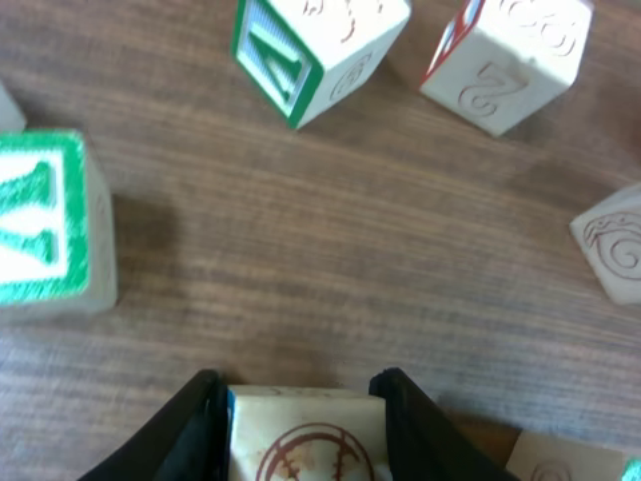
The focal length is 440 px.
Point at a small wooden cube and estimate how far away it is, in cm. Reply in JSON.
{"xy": [306, 432], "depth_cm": 7.7}
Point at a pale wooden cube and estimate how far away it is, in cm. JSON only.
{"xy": [311, 44], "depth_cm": 9.7}
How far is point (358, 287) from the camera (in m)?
0.118
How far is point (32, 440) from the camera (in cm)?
9.0
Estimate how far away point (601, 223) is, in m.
0.129
